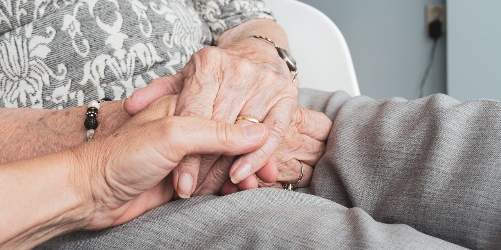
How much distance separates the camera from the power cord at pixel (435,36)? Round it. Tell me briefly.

Maybe 1.5 m.

